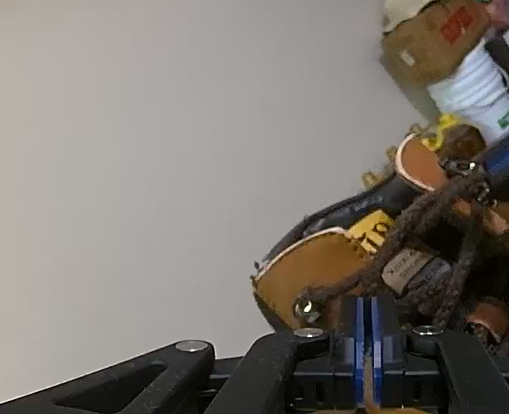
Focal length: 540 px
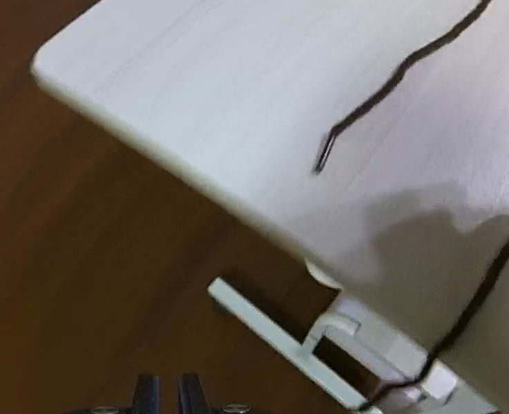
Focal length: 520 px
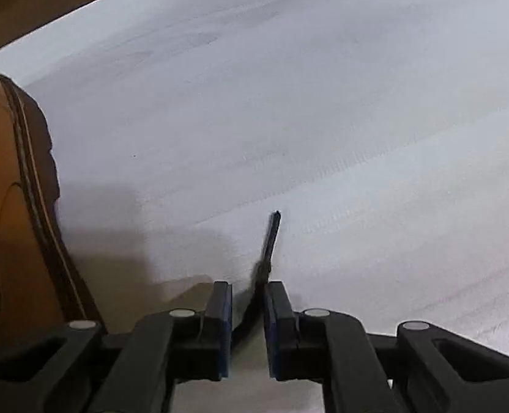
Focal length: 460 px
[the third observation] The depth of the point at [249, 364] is 15 cm.
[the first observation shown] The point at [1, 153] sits 159 cm from the camera.
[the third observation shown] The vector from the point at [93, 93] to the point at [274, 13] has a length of 10 cm.
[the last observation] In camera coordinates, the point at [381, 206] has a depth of 17 cm.
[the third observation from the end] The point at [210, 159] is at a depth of 187 cm.
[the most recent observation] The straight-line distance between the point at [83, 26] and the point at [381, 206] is 20 cm.
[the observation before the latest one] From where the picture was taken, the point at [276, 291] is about 91 cm away.
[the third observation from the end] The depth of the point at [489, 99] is 201 cm.
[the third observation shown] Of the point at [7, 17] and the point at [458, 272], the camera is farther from the point at [7, 17].
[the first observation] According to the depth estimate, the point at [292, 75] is 202 cm from the camera.
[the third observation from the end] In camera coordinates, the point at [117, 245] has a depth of 173 cm.
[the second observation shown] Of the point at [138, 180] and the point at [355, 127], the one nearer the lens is the point at [355, 127].
